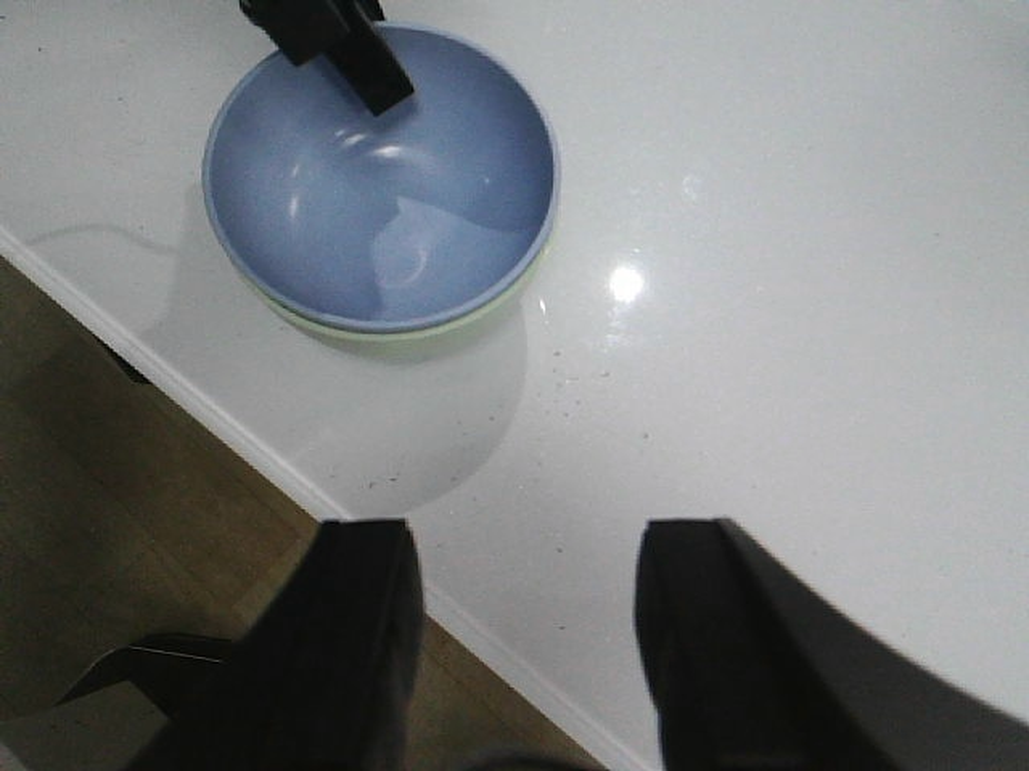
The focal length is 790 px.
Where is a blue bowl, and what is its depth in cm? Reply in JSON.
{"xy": [391, 224], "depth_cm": 35.8}
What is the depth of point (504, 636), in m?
0.30
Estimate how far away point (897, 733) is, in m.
0.07
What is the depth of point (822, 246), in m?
0.38
